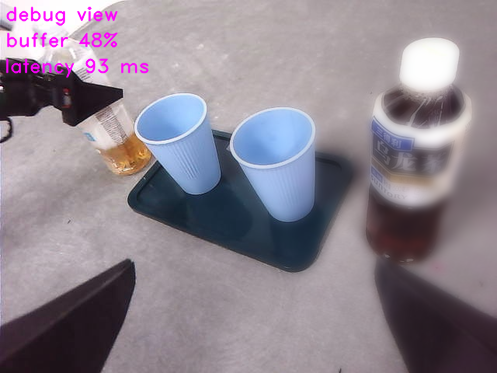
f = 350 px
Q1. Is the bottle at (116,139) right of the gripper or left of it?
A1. left

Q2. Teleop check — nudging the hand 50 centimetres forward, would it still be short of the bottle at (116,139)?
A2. Nope.

